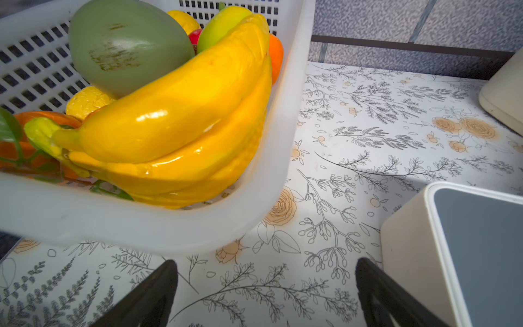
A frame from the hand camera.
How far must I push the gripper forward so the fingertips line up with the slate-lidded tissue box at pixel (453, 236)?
0.015 metres from the fingertips.
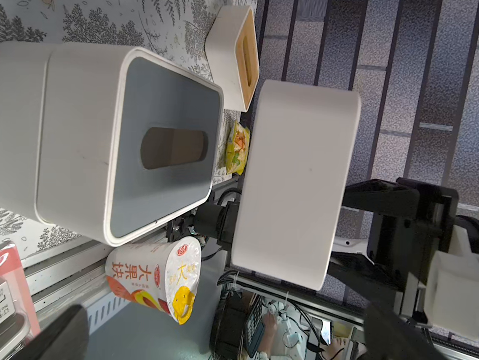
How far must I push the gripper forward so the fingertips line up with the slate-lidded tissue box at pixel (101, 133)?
0.095 metres from the fingertips.
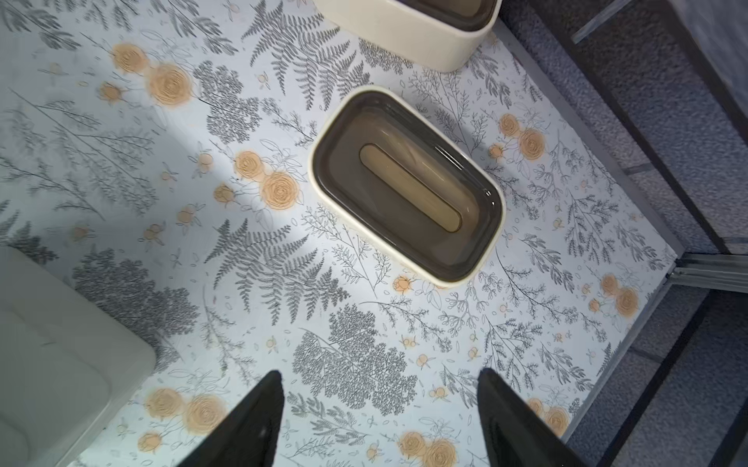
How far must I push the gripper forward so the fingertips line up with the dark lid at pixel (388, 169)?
0.192 metres from the fingertips.
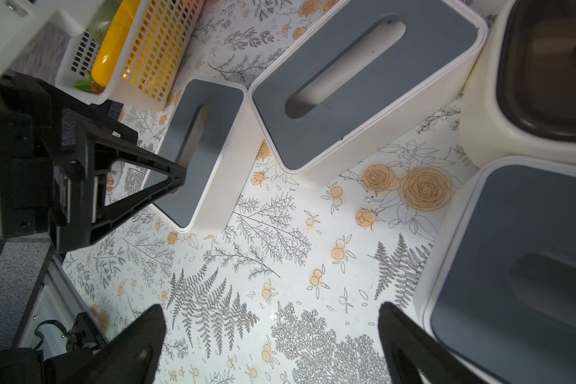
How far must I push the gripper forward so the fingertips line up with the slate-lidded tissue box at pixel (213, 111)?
0.223 metres from the fingertips.
